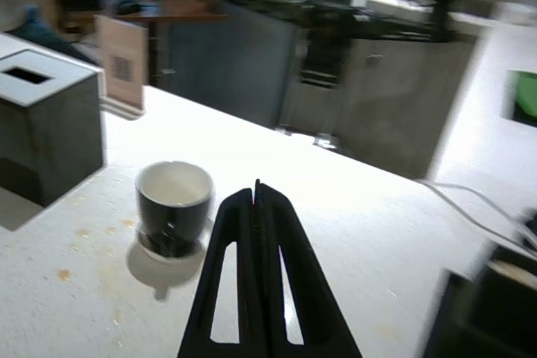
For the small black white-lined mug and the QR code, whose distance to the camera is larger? the QR code
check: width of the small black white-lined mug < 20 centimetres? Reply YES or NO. YES
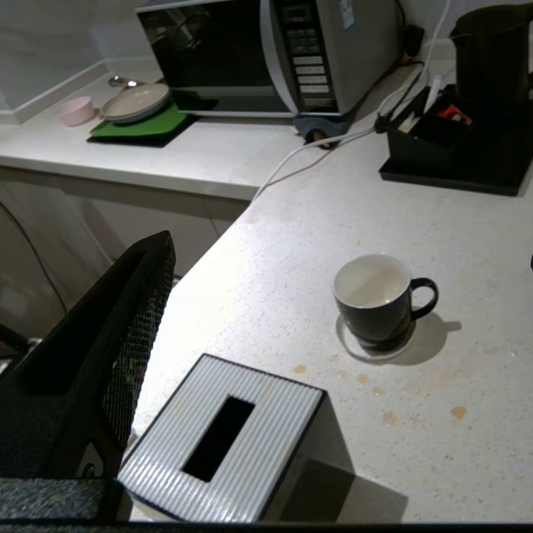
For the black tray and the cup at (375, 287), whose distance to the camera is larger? the black tray
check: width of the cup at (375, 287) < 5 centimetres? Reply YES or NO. NO
